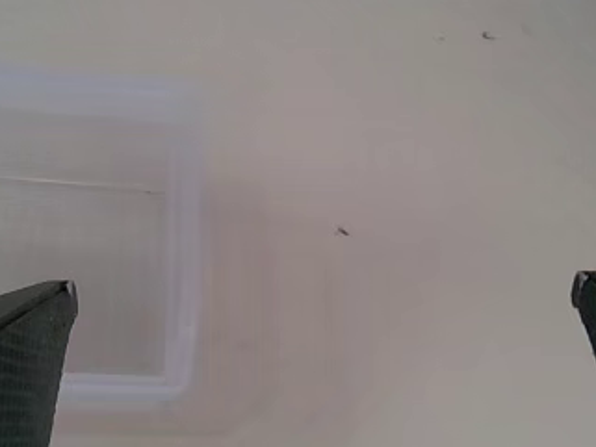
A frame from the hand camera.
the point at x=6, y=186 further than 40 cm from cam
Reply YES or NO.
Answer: NO
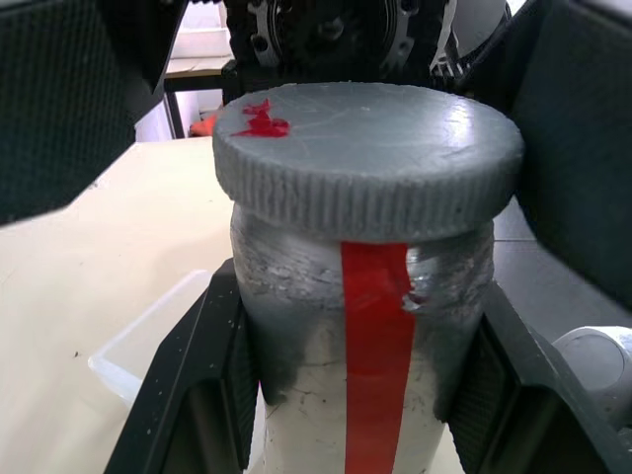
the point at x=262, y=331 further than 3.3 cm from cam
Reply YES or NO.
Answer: YES
